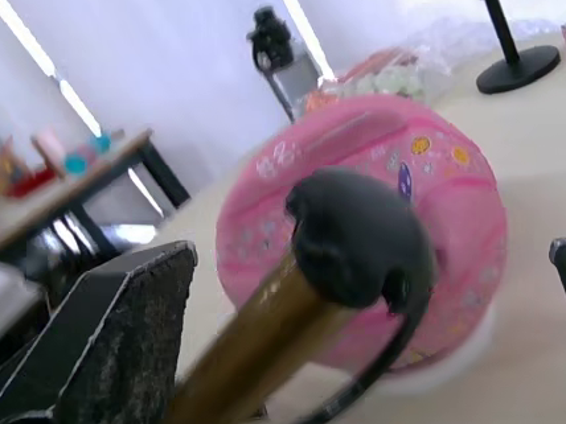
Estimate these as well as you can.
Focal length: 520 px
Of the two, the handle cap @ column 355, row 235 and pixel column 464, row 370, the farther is pixel column 464, row 370.
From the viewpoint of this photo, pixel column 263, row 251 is 13.1 inches away.
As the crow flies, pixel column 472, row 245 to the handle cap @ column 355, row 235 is 5.1 inches.
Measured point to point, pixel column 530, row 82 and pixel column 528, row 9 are 7.0 inches apart.
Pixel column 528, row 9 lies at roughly 26.5 inches from the camera.
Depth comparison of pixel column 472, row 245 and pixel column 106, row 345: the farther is pixel column 472, row 245.
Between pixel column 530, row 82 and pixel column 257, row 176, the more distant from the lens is pixel column 530, row 82.
